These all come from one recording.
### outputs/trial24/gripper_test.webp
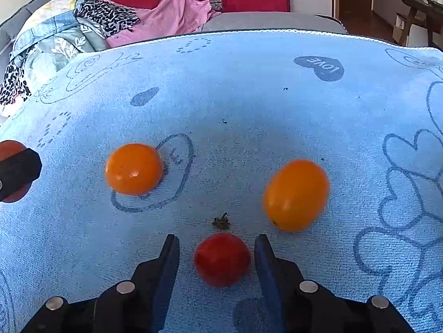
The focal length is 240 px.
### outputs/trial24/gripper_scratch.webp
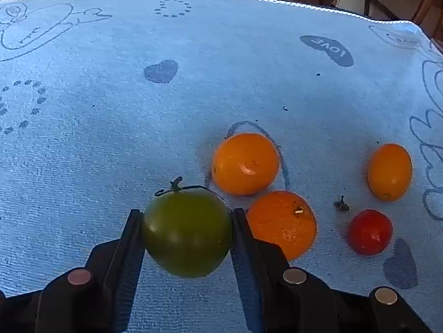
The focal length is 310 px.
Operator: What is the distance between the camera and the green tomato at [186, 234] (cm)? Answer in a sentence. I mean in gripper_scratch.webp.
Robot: The estimated depth of the green tomato at [186, 234] from the camera is 10.1 cm.
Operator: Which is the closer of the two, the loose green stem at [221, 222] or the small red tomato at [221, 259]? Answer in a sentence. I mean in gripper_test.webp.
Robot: Between the loose green stem at [221, 222] and the small red tomato at [221, 259], the one more in the foreground is the small red tomato.
